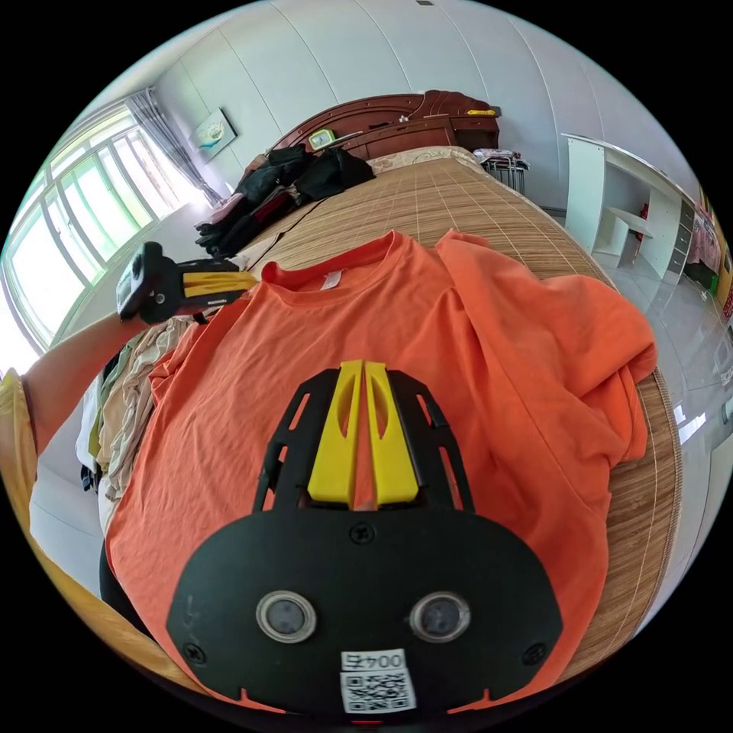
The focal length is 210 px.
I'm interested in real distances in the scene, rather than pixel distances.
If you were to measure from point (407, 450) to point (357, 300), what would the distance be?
0.240 meters

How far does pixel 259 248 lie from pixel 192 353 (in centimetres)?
61.9

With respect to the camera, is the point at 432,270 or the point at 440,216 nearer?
the point at 432,270

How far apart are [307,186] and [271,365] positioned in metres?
1.433

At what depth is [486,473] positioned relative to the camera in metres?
0.126

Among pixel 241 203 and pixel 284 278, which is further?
pixel 241 203

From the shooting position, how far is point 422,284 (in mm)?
255

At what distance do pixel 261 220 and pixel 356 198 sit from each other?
2.522ft

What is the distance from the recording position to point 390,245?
313 mm

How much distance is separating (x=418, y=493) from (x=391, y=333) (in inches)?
7.30

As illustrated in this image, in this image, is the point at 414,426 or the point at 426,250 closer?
the point at 414,426

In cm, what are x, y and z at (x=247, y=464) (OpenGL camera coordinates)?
(-13.1, -9.8, -19.5)

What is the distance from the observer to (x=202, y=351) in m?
0.345

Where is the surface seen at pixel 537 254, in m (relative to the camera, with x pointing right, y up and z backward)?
(0.248, 0.173, -0.226)

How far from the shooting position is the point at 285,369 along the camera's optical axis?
253 millimetres

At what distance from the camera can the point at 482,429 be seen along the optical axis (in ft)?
0.470

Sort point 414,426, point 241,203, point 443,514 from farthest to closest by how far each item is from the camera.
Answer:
point 241,203
point 414,426
point 443,514

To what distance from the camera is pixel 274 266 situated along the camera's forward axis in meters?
0.332

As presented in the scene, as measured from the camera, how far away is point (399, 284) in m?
0.270

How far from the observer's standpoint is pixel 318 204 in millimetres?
948

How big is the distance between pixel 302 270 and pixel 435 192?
524 millimetres

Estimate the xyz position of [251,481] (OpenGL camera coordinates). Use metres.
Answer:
(-0.120, -0.110, -0.183)

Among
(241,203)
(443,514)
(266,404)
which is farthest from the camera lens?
(241,203)
